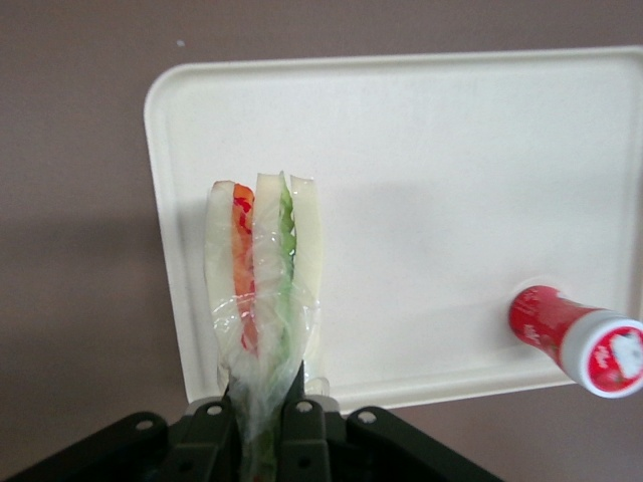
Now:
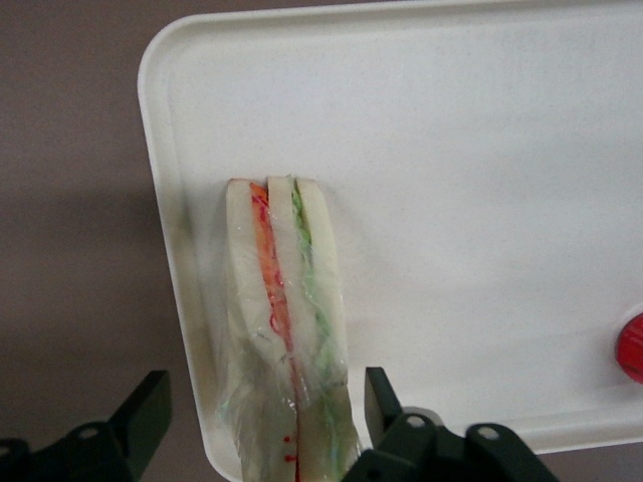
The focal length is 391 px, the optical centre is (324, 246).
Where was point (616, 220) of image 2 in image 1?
[501, 217]
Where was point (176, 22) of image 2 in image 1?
[172, 69]
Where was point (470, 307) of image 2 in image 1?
[395, 283]
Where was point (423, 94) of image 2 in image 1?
[354, 123]
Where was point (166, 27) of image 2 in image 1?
[164, 73]
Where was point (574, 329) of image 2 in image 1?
[475, 301]
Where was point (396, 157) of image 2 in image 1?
[335, 168]
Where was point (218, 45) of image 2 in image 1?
[203, 85]
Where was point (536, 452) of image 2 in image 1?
[450, 399]
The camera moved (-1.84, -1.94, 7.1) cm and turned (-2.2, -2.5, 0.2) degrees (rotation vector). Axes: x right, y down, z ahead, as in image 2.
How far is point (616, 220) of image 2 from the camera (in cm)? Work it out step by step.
Match in image 1: (501, 217)
Lens distortion: small
Without the rotation = (501, 217) rotated by (2.2, 2.5, -0.2) degrees = (523, 200)
Disparity in x = 523 - 616 = -93 px
Pixels from centre = 523 - 324 = 199 px
Depth = (focal length * move right - pixels from centre * move ahead) / disparity = (391 * (-1.84) - 199 * 7.1) / (-93) = (-719.44 - 1412.9) / (-93) = -2132.34 / (-93) = 22.9 cm
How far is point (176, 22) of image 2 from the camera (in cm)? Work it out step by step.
Match in image 1: (172, 69)
Lens distortion: small
Without the rotation = (172, 69) rotated by (2.2, 2.5, -0.2) degrees = (188, 54)
Disparity in y = 54 - 22 = 32 px
Pixels from centre = 54 - 246 = -192 px
Depth = (focal length * move down - pixels from centre * move ahead) / disparity = (391 * (-1.94) - (-192) * 7.1) / 32 = (-758.54 - (-1363.2)) / 32 = 604.66 / 32 = 18.9 cm
